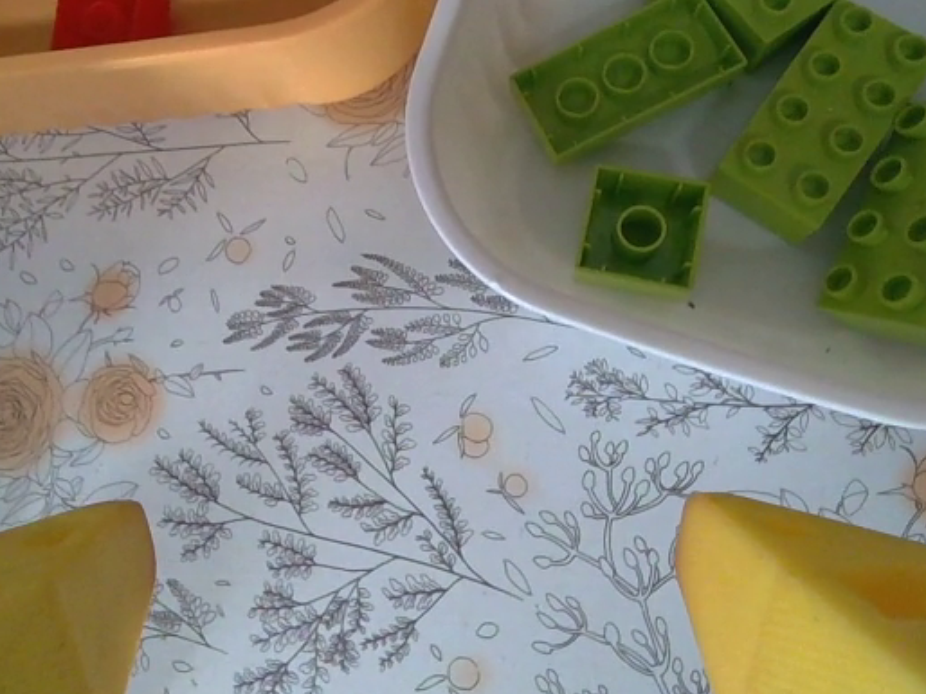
If this image had been mistakenly mirrored left-to-right, on which side of the oblong lime green plastic brick at (x=667, y=54) would the glossy lime brick at (x=824, y=121) appear, left or right? left
For a grab at the centre of this view, which way should the robot correct to get the glossy lime brick at (x=824, y=121), left or right? right
Is there more horizontal room between the oblong lime green plastic brick at (x=667, y=54) and the right edge of the photo than between it and the left edge? no
